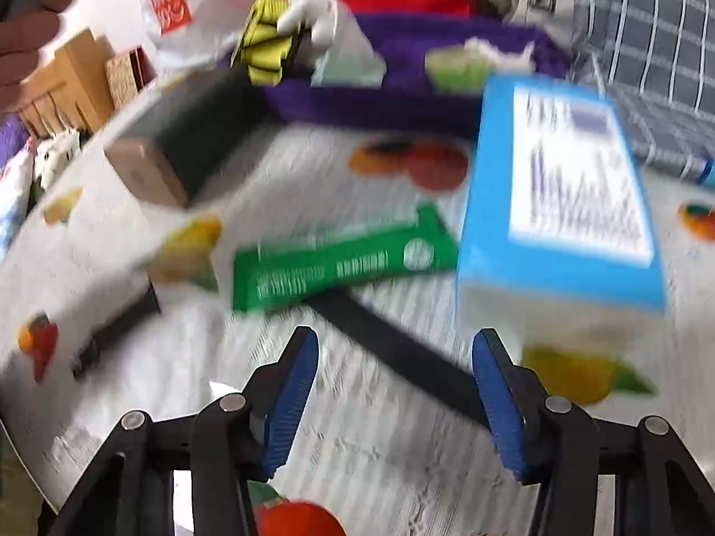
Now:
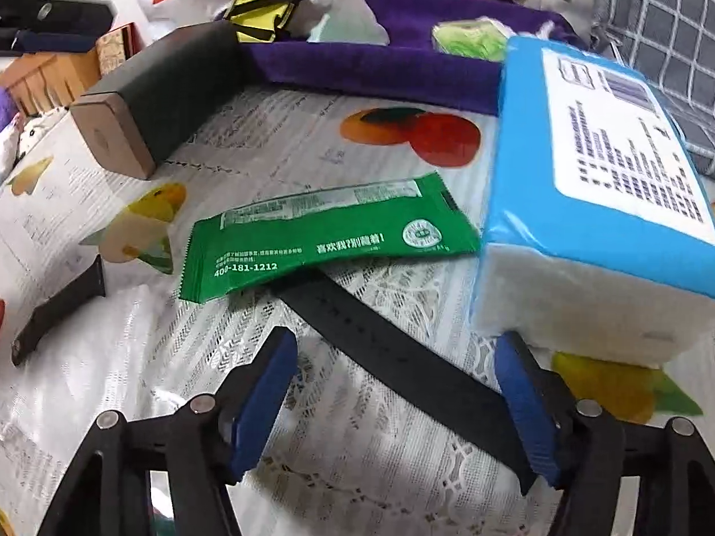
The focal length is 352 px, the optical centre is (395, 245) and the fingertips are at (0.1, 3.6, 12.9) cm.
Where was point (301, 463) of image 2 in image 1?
[331, 431]
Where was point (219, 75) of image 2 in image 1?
[236, 115]
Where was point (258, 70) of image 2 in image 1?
[270, 109]
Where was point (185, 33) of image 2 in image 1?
[202, 78]
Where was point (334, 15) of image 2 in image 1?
[335, 54]
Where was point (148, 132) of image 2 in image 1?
[181, 171]
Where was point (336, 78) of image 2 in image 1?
[340, 115]
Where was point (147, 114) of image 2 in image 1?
[179, 156]
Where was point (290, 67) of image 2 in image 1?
[299, 106]
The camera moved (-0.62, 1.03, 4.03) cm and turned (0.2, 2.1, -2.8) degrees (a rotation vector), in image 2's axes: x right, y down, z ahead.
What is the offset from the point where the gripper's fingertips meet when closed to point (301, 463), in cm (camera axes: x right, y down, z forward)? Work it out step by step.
Match in image 1: (331, 431)
Lens distortion: too large to triangulate
Depth by eye ≈ 9.4 cm
Right of the camera ≈ -3.0 cm
Down from the camera ≈ 7.0 cm
Offset = (right, down, depth) - fingertips = (-3.0, 7.0, 9.4) - (0.1, 3.6, 12.9) = (-3.1, 3.4, -3.5) cm
Between the fingers? no
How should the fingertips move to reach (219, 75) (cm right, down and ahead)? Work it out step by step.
Match in image 1: (236, 115)
Lens distortion: too large to triangulate
Depth by eye ≈ 21.2 cm
Right of the camera ≈ -12.9 cm
Down from the camera ≈ -12.5 cm
Offset = (right, down, depth) - fingertips = (-12.9, -12.5, 21.2) - (0.1, 3.6, 12.9) = (-13.0, -16.1, 8.3) cm
Between the fingers? no
